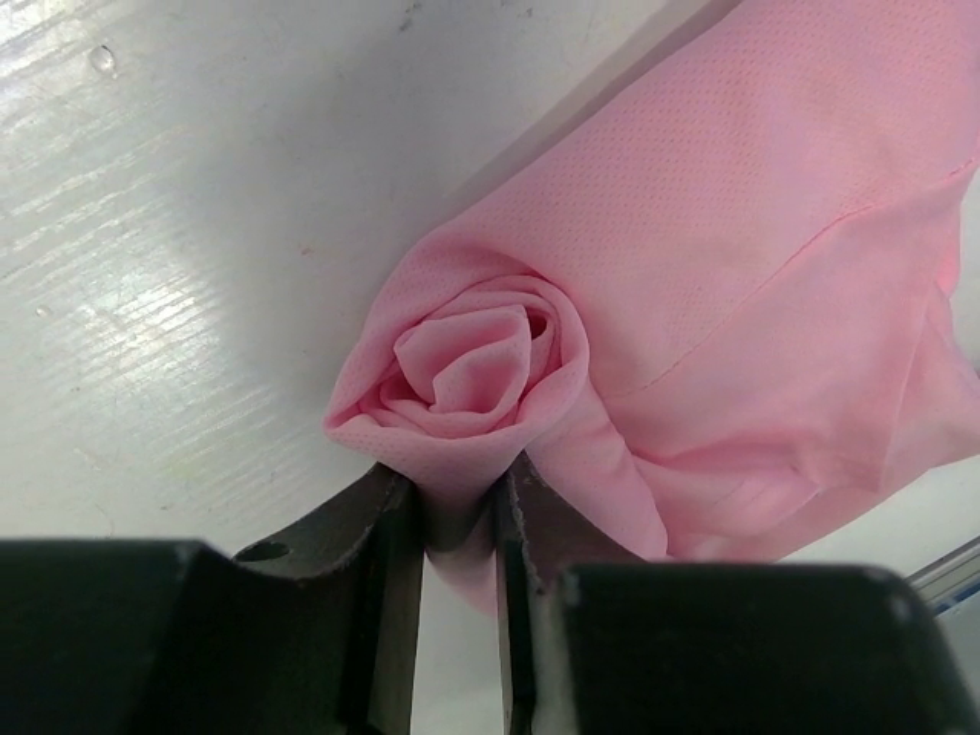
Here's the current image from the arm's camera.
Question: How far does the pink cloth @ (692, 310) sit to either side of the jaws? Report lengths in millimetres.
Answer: right 57 mm

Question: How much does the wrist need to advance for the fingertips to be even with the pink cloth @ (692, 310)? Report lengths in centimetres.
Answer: 2.6 cm

